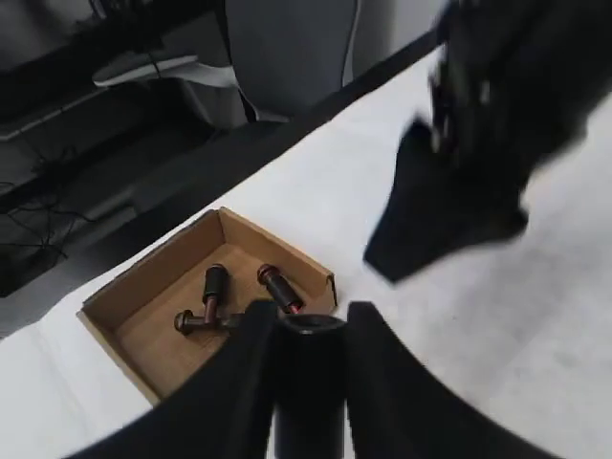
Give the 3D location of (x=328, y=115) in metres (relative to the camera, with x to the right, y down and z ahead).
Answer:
(0.029, -0.126, 0.635)

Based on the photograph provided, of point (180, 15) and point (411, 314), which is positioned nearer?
point (411, 314)

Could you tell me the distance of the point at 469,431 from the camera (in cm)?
6.6

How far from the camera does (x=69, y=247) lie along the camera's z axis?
170.6 cm

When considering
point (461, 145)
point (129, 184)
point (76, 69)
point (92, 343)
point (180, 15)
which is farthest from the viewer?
point (129, 184)

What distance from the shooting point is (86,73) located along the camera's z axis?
3.760ft

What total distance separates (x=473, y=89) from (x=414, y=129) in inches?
1.00

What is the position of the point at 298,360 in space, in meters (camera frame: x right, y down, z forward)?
(-0.002, 0.036, 0.111)

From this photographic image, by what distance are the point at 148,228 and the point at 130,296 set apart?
0.394 ft

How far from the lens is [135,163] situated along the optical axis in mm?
2068

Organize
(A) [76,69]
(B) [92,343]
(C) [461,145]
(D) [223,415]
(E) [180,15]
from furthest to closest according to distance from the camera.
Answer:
(E) [180,15], (A) [76,69], (B) [92,343], (C) [461,145], (D) [223,415]

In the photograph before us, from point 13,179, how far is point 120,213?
0.653 meters

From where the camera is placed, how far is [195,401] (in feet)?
0.238

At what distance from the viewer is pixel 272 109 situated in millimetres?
1203

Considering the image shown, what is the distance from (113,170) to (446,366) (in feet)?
6.495

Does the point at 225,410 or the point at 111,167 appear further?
the point at 111,167

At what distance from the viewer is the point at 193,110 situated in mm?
2085

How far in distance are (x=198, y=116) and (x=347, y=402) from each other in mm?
2069

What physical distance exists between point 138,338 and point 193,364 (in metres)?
0.064

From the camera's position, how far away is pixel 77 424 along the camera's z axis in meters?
0.363

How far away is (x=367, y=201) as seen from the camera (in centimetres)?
48.8

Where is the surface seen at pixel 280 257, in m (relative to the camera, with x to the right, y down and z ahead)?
(-0.023, 0.043, 0.415)

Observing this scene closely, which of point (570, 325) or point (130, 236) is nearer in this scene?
point (570, 325)
